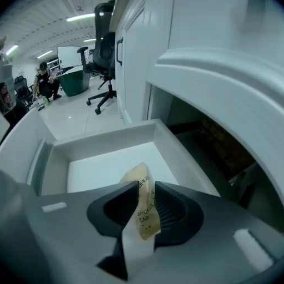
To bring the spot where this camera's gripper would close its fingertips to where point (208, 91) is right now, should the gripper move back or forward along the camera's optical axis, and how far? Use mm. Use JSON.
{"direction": "back", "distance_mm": 64}

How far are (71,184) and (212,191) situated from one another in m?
0.24

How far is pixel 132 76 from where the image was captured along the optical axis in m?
0.21

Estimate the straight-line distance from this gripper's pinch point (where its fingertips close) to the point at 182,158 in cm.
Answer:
7.7

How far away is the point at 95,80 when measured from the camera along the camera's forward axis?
2.80 m

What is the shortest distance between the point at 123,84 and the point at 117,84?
0.26 metres

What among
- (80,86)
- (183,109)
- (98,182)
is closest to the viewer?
(98,182)

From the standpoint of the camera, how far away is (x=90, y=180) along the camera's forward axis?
140 mm

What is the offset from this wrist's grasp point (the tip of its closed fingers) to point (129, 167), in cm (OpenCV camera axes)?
(-2.3, -0.2, 5.6)

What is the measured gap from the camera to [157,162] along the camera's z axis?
0.17 meters

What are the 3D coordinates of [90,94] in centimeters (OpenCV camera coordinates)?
(-103.8, -94.8, 140.6)

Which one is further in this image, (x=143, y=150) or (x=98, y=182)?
(x=143, y=150)

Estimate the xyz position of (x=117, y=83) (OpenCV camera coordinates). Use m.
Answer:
(-0.178, -0.421, 0.526)

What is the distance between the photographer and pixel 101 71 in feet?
2.10

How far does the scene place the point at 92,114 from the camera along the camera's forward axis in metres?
0.87

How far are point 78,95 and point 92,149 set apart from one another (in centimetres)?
213.3

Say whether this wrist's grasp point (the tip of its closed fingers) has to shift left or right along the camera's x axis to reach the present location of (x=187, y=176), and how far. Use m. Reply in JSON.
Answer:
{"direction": "right", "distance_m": 0.077}

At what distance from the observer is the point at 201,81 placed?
45mm

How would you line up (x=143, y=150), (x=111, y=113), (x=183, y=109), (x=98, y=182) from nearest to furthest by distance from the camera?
(x=98, y=182) → (x=143, y=150) → (x=183, y=109) → (x=111, y=113)

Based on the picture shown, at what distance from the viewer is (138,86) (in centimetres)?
17.7

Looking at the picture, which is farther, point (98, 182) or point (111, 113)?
point (111, 113)

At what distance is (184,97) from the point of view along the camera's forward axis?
0.07 meters

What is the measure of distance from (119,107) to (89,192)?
734 millimetres

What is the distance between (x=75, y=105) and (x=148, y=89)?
1.50m

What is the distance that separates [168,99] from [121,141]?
14.2 centimetres

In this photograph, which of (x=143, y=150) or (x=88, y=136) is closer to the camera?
(x=88, y=136)

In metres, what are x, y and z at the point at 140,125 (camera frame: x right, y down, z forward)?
(-0.003, -0.036, 0.174)
